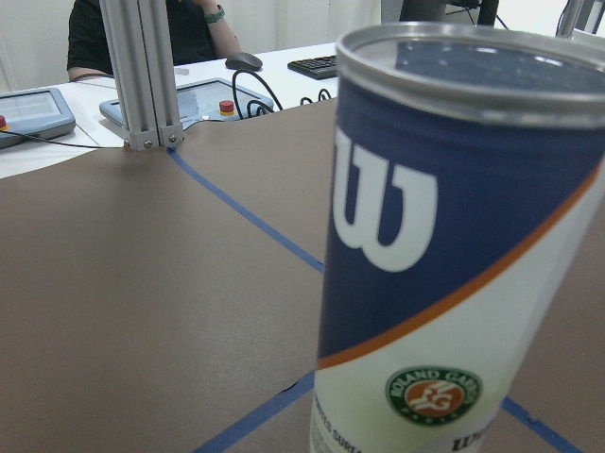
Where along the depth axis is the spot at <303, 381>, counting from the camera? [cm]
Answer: 27.8 cm
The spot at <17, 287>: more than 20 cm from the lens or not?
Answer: yes
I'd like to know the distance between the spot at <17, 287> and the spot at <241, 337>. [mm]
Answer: 183 mm
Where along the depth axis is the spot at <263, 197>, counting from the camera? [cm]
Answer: 46.3 cm
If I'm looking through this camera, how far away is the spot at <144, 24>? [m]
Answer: 0.471 m
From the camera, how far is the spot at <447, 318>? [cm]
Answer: 13.7 cm
